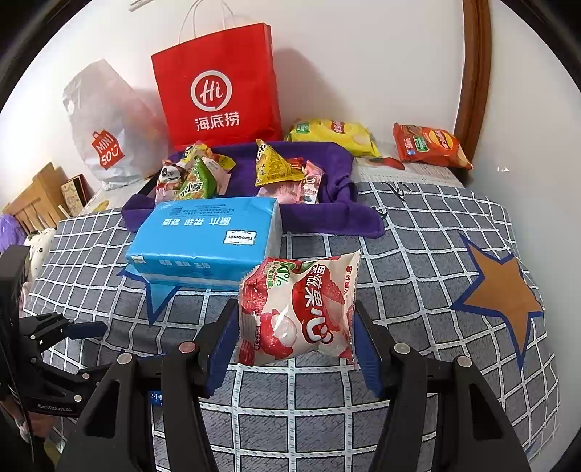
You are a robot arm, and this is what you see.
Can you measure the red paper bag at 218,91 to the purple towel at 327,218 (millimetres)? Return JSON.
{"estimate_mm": 312}
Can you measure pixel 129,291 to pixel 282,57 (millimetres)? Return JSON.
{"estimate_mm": 516}
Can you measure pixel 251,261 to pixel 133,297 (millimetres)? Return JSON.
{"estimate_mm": 169}
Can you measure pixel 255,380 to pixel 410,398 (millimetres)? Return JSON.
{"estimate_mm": 139}
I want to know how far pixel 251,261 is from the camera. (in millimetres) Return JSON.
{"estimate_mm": 174}
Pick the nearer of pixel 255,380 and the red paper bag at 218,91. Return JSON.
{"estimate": "pixel 255,380"}
